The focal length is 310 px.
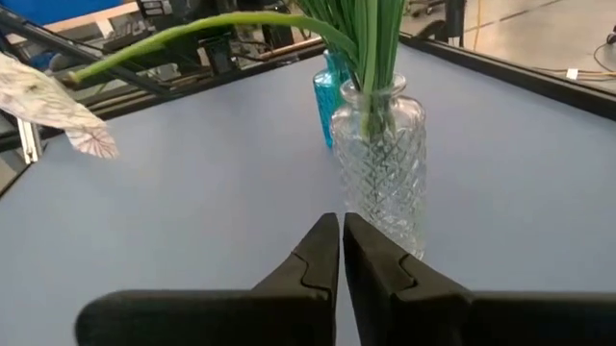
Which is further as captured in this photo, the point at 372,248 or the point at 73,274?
the point at 73,274

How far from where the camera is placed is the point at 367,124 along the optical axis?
0.166 metres

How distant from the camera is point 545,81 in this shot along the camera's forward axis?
369 millimetres

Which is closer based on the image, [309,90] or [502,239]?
[502,239]

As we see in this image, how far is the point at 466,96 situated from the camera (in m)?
0.408

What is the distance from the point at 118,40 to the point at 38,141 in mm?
531

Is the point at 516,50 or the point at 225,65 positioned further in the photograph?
the point at 516,50

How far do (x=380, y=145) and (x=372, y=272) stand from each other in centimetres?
10.9

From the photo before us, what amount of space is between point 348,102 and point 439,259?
0.445ft

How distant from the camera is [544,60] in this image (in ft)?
7.554

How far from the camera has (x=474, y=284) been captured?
20.4 centimetres

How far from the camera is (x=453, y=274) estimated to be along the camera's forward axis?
0.699 feet

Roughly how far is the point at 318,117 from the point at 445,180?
21.3cm

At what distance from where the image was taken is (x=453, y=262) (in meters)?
0.220

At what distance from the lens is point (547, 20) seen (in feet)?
9.606

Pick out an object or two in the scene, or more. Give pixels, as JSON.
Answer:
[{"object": "long green leaf", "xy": [223, 19]}]

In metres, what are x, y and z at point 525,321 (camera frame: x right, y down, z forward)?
(0.024, 0.016, 0.034)

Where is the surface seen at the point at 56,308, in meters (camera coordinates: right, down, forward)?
(-0.217, 0.114, 0.261)
